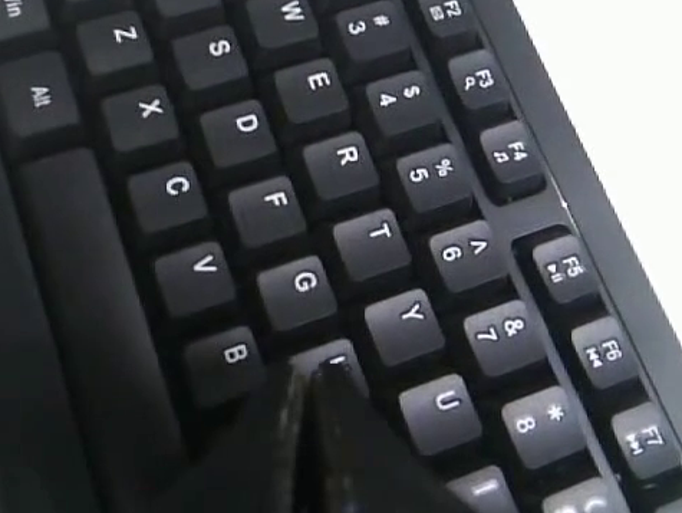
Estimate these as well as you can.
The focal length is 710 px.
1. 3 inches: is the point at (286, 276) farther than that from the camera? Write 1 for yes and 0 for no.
1
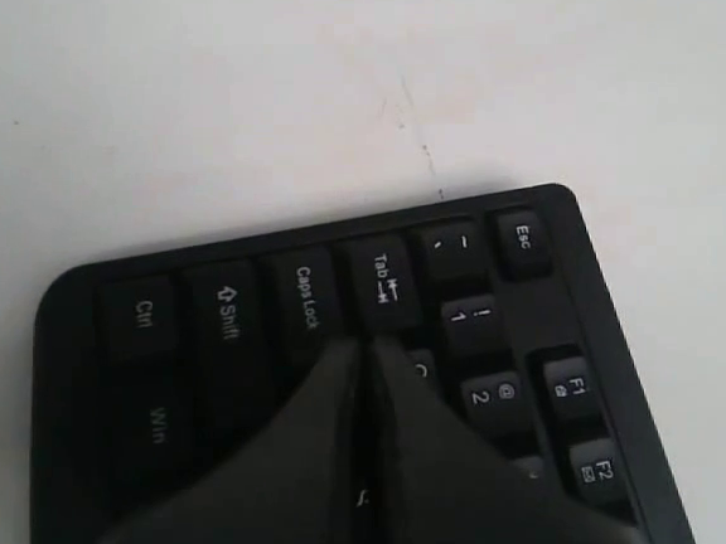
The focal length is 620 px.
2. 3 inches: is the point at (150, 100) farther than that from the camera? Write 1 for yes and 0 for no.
1
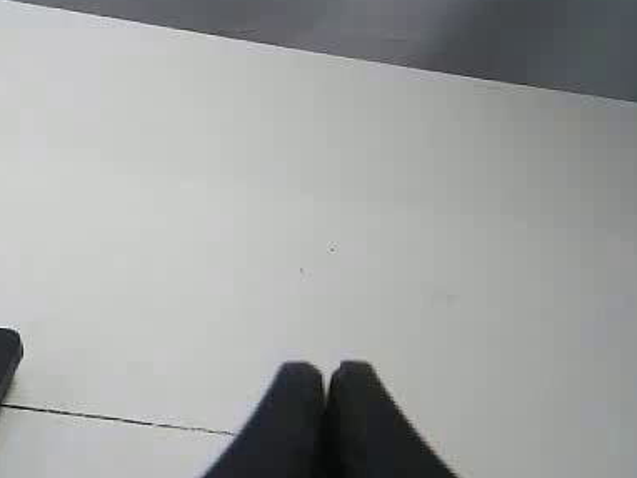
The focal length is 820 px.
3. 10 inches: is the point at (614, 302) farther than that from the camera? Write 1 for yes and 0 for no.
1
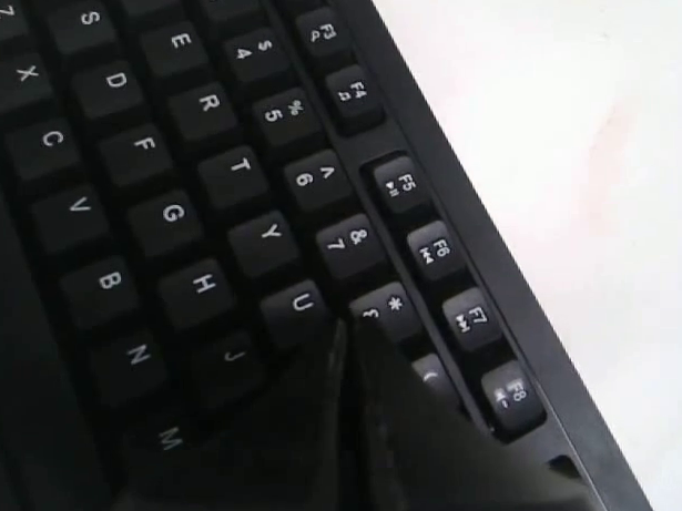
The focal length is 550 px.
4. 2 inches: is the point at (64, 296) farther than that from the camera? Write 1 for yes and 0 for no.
1
